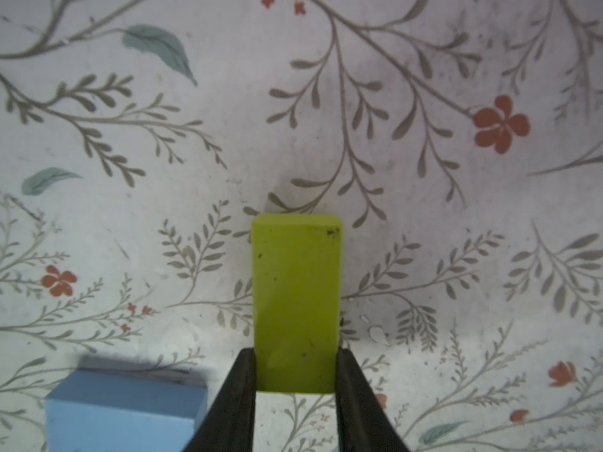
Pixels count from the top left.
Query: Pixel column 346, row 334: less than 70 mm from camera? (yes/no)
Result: No
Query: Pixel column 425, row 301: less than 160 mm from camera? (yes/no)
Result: Yes
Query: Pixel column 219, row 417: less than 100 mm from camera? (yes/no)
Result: Yes
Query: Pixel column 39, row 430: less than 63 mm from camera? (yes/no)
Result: No
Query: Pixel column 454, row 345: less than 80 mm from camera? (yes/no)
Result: No
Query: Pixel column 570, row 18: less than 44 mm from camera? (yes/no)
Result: No
